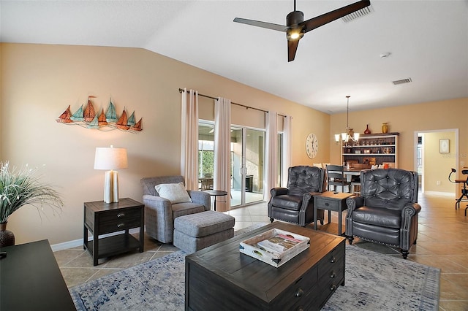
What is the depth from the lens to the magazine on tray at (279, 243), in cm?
195.8
